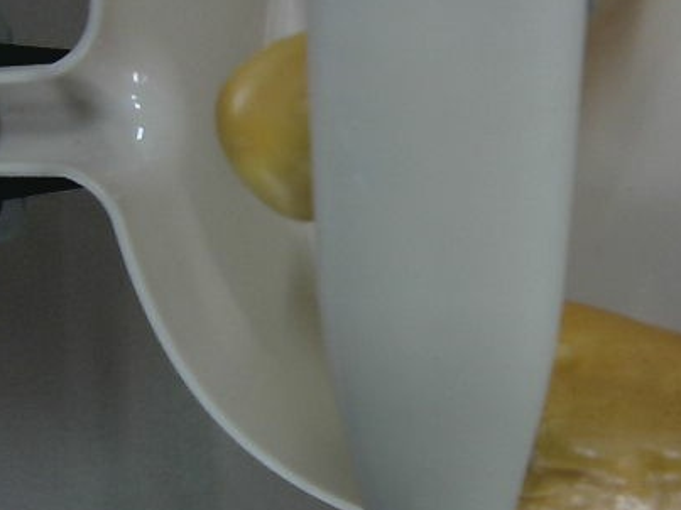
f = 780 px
Operator: Tell me how far into the scene pixel 66,406 sits, measured from the camera. Reply in plain English.
Robot: Pixel 66,406 has a depth from the camera of 351 mm.
Operator: How far from pixel 443,124 is pixel 289,171? Reply in plain English.
Robot: Straight-line distance, pixel 289,171 to pixel 443,124: 66 mm.
Operator: Say whether pixel 563,379 is located less than 330 mm from the camera that shot this. True or false?
Robot: true
Operator: Report the depth value at pixel 457,311. Reply in plain English.
Robot: The distance from the camera to pixel 457,311 comes out to 110 mm.
